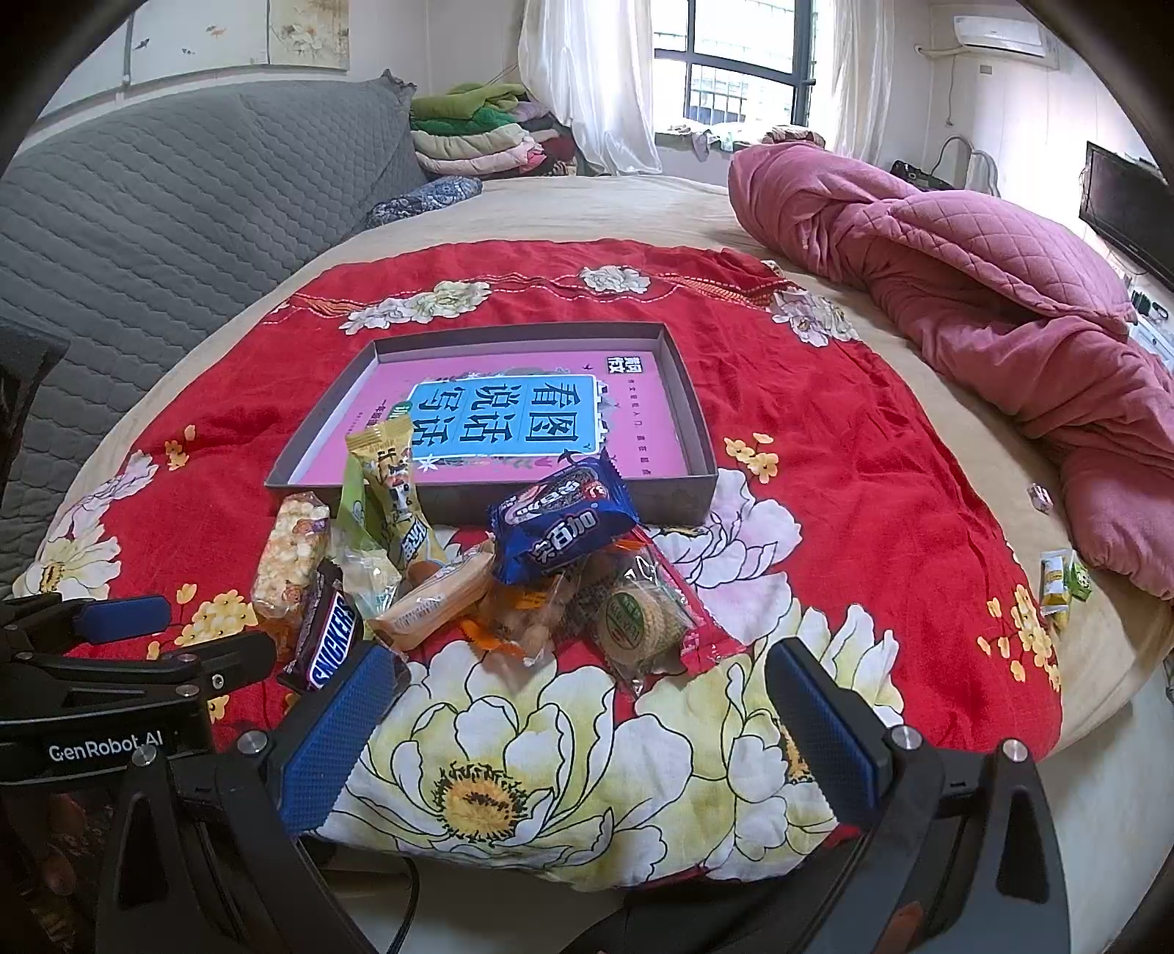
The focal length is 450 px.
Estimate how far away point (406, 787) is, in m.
0.162
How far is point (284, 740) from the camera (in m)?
0.065
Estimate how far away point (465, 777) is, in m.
0.166
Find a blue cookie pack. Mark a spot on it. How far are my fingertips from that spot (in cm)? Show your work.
Where the fingertips would meet: at (585, 638), depth: about 12.9 cm
Blue cookie pack: at (569, 514), depth: about 19.7 cm
Forward = object depth - fingertip depth = 19.7 - 12.9 = 6.8 cm
Right of the fingertips: about -0.7 cm
Down from the fingertips: about -3.6 cm
Straight-line distance = sqrt(forward^2 + right^2 + down^2) = sqrt(6.8^2 + (-0.7)^2 + (-3.6)^2) = 7.7 cm
